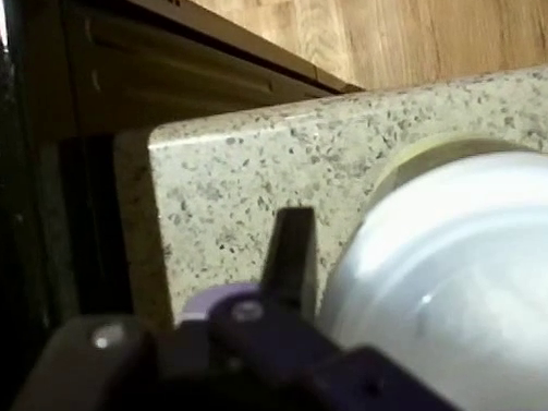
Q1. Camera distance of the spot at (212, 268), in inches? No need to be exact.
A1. around 15 in

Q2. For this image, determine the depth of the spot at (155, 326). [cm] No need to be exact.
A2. around 39 cm

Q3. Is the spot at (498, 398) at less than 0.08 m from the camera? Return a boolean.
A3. false

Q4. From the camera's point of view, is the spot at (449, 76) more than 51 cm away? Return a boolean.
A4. true

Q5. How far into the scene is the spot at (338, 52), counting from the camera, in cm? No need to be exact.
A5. around 121 cm

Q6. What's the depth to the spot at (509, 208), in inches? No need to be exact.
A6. around 5 in

